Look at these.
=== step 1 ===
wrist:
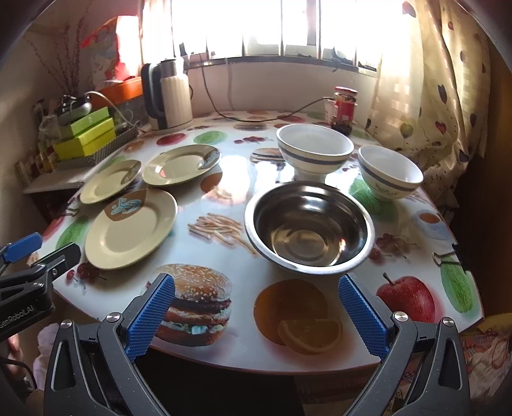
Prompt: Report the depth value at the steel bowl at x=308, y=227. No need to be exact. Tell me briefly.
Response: I'd estimate 22cm.

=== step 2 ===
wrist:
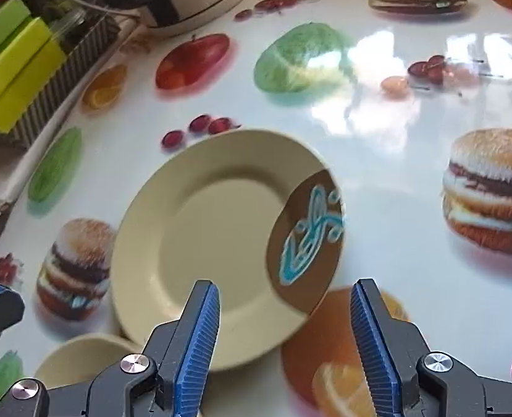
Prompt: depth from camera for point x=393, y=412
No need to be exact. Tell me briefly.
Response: 7cm, roughly.

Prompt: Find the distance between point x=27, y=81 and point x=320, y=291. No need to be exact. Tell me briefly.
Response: My estimate is 47cm.

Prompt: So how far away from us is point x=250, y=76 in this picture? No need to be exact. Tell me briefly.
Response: Point x=250, y=76 sits about 30cm away.

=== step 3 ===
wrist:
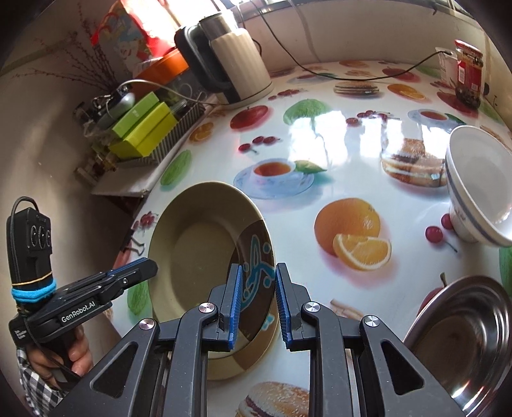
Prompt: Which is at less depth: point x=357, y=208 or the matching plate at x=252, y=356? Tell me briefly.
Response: The matching plate at x=252, y=356 is the nearer one.

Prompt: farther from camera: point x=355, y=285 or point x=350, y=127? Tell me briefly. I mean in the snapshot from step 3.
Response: Point x=350, y=127 is the farther one.

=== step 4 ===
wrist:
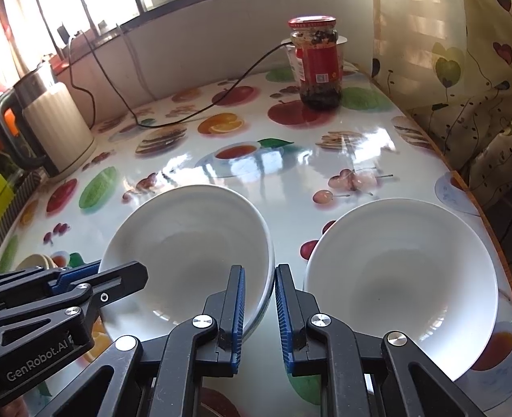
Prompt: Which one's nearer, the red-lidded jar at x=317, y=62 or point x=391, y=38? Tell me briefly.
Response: The nearer one is the red-lidded jar at x=317, y=62.

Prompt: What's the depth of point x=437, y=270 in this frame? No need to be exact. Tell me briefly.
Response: Approximately 12cm.

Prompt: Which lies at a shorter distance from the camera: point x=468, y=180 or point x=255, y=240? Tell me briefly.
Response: Pretty sure it's point x=255, y=240.

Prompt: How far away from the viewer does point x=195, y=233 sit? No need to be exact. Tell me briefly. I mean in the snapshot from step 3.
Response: 16cm, roughly.

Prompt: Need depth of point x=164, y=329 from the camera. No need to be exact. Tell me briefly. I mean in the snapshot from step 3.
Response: Roughly 7cm from the viewpoint.

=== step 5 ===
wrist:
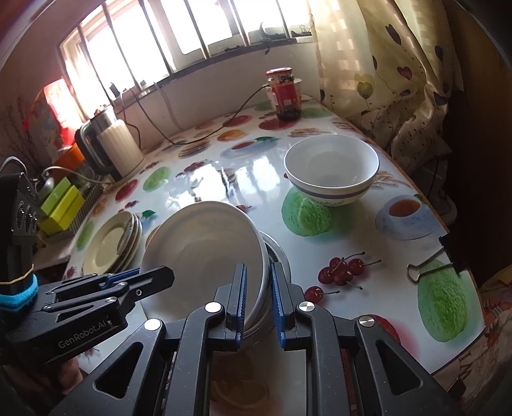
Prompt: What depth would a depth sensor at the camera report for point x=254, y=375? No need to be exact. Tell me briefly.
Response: The camera is 13cm from point x=254, y=375.

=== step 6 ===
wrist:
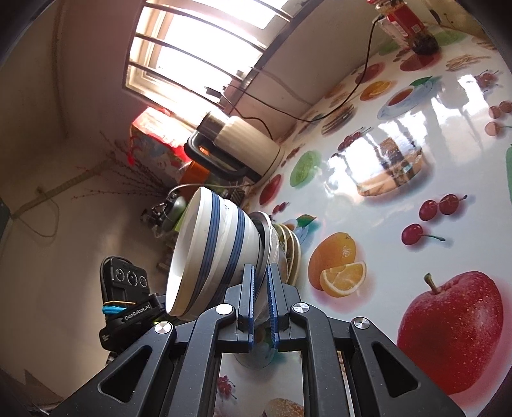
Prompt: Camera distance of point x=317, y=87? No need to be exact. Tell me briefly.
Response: I'd estimate 48cm.

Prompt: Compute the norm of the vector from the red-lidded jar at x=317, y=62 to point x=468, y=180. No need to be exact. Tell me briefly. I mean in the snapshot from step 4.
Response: 34cm or so.

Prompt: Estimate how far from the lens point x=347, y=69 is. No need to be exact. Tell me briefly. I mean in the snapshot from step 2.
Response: 26cm, roughly.

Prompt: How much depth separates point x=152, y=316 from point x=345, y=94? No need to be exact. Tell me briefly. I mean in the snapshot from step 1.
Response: Point x=345, y=94 sits 34cm further back.

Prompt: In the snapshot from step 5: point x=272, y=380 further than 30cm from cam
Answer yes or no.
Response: No.

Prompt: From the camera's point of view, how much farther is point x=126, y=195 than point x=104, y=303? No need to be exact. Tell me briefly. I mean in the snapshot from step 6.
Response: 91cm, approximately.

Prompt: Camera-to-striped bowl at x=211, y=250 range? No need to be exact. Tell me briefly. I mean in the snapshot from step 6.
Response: Depth: 12cm.

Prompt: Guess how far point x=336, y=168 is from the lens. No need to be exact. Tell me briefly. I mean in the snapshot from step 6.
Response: Close to 27cm.

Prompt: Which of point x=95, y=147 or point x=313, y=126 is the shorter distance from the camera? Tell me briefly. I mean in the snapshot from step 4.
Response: Point x=313, y=126 is closer to the camera.

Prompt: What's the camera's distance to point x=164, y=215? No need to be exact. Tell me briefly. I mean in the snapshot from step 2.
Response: Somewhere near 24cm.

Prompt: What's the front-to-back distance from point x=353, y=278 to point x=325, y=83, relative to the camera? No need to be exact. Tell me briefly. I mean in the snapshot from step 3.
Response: I'd say 19cm.

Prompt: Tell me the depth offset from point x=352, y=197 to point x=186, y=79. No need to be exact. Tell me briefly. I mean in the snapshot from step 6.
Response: Point x=186, y=79 sits 38cm further back.

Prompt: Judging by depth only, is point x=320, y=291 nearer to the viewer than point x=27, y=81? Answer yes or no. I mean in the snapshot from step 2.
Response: Yes.

